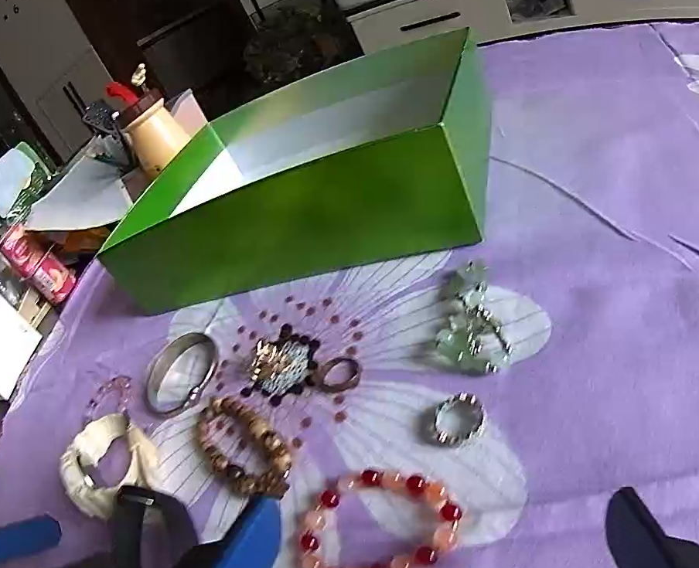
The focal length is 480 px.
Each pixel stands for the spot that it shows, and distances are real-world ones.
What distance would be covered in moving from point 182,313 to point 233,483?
174mm

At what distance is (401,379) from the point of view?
21.1 cm

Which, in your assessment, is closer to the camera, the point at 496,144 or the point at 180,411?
the point at 180,411

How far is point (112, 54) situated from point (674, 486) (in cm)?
306.0

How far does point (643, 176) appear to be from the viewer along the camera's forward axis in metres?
0.238

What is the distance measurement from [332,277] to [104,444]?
185mm

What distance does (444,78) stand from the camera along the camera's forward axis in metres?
0.383

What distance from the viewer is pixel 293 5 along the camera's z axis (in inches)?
77.80

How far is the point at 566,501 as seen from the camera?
0.136m

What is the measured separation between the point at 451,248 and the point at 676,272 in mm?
121

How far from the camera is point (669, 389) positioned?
0.146 m

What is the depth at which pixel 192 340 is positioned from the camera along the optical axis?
0.312m

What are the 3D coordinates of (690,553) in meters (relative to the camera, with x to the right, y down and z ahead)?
(0.062, 0.048, 0.060)

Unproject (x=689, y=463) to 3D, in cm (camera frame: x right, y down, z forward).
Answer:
(11.4, 5.8, 12.3)

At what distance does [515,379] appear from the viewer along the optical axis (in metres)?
0.183

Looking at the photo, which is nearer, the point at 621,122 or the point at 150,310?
the point at 621,122

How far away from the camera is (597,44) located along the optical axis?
42.7cm

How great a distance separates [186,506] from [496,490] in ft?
0.472

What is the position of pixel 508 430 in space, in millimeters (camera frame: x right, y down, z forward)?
(60, 55, 168)

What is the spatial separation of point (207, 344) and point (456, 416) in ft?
0.612

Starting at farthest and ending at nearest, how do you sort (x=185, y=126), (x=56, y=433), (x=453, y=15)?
(x=453, y=15) > (x=185, y=126) > (x=56, y=433)

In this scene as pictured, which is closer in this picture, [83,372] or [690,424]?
[690,424]

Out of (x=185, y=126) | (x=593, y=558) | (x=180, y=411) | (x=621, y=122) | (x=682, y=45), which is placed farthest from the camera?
(x=185, y=126)
